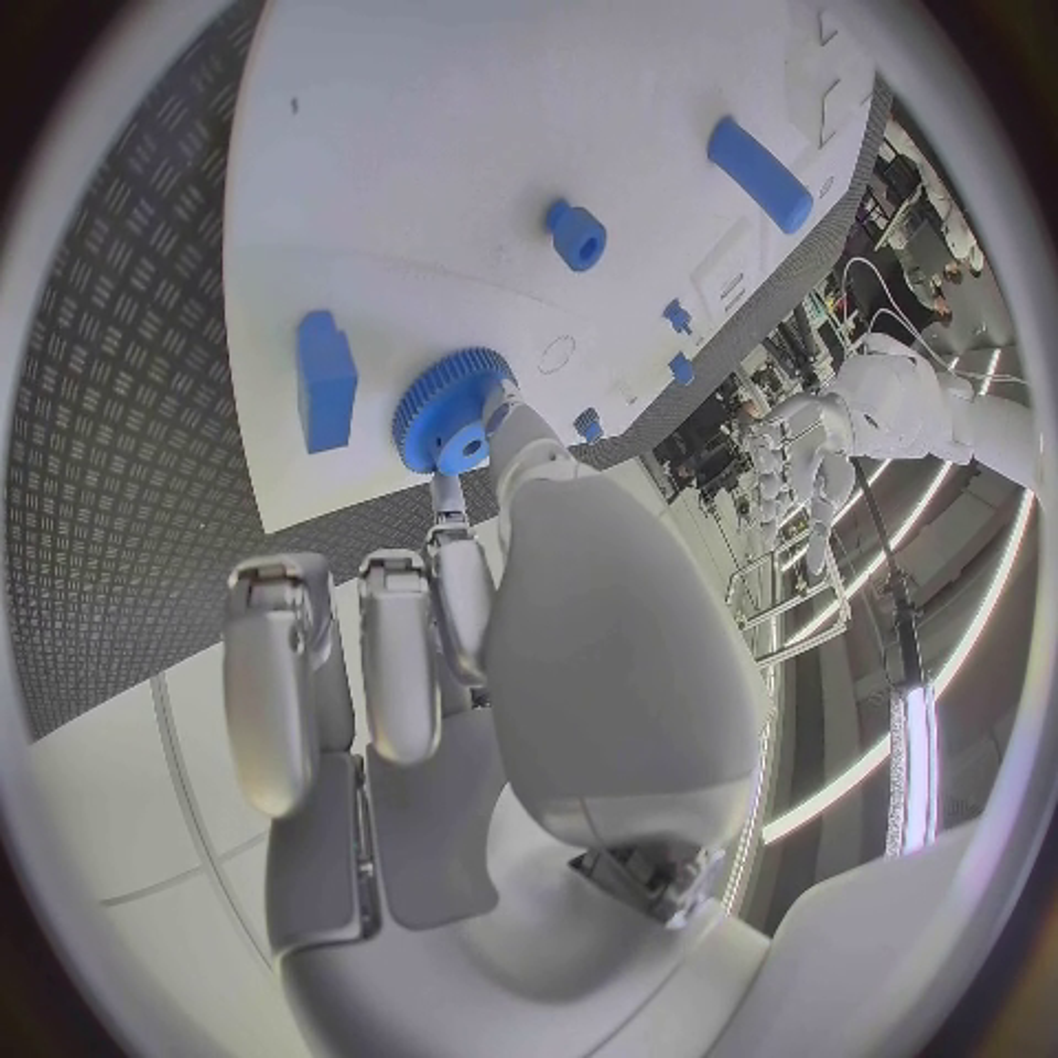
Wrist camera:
depth reading for the small blue block @ x=327, y=378	0.058 m.
the small blue block @ x=327, y=378 size along longest axis	0.033 m.
the small blue block @ x=327, y=378–the gear @ x=450, y=413 distance	0.068 m.
camera depth of the gear @ x=450, y=413	0.123 m.
